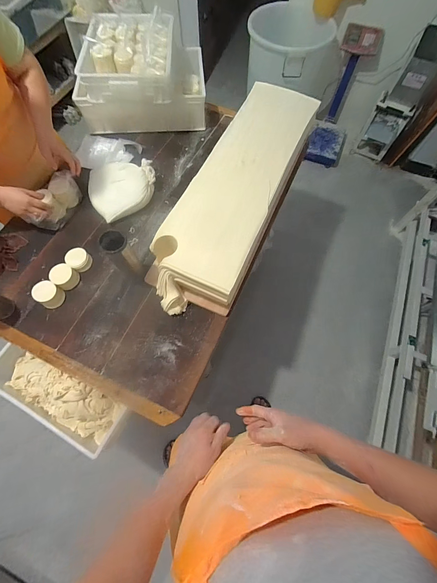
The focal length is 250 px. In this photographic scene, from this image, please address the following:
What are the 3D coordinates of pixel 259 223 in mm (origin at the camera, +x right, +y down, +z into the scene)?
(126, -211, 787)

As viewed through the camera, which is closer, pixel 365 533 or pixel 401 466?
pixel 365 533

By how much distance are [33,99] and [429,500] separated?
4.549ft

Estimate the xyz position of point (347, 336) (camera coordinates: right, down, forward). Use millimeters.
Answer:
(838, 293, 1646)

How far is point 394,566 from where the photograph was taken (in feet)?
0.652

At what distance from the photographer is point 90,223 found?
96.2 centimetres

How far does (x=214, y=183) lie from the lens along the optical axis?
0.856m

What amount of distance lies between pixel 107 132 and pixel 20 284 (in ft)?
2.504

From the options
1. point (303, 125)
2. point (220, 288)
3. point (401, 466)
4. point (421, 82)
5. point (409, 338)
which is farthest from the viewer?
point (421, 82)

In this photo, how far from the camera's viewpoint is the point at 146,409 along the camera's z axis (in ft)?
2.346

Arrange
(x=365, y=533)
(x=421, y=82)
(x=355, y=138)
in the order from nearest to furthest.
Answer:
1. (x=365, y=533)
2. (x=421, y=82)
3. (x=355, y=138)

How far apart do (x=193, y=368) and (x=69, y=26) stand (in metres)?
2.705

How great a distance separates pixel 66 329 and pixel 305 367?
1.408 m

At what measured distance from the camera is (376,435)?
1382 mm

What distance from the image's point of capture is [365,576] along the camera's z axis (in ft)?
0.630

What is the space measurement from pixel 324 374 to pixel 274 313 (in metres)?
0.509

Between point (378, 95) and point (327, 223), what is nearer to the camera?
point (327, 223)

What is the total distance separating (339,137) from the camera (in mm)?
2235

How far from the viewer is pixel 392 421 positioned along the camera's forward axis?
53.12 inches

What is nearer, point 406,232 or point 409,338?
point 409,338

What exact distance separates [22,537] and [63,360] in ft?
4.179

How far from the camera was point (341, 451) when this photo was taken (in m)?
0.438

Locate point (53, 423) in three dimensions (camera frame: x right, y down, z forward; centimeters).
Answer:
(-56.8, 45.5, 87.5)
